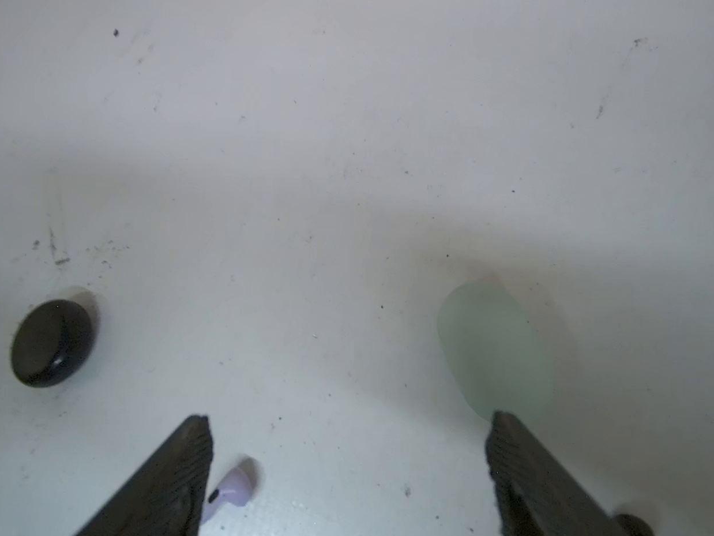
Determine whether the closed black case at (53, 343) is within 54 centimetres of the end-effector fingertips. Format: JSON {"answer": true}
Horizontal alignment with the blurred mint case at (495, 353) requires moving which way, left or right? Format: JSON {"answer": "right"}
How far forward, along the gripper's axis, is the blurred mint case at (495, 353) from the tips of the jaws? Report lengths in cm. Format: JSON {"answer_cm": 6.5}
